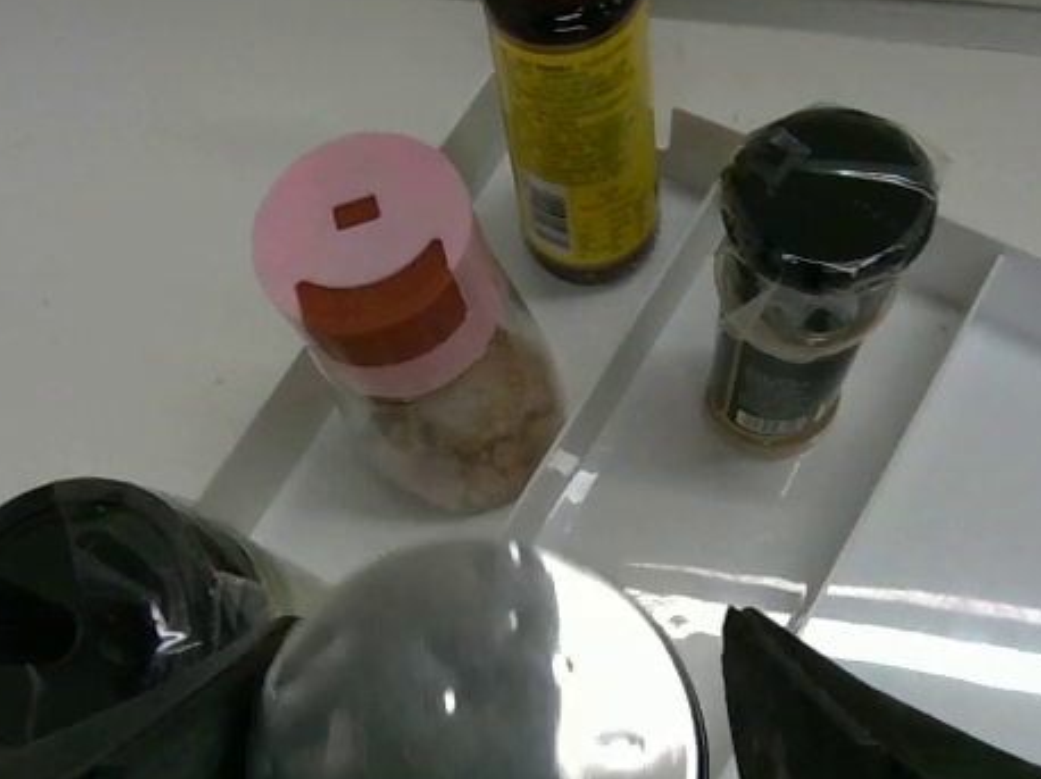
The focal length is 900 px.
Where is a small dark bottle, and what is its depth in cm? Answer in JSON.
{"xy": [569, 21], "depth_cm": 19.0}
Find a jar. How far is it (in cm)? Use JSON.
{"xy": [371, 253], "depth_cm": 17.9}
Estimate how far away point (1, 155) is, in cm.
33.5
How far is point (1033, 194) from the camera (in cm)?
28.6
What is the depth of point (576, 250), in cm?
26.7
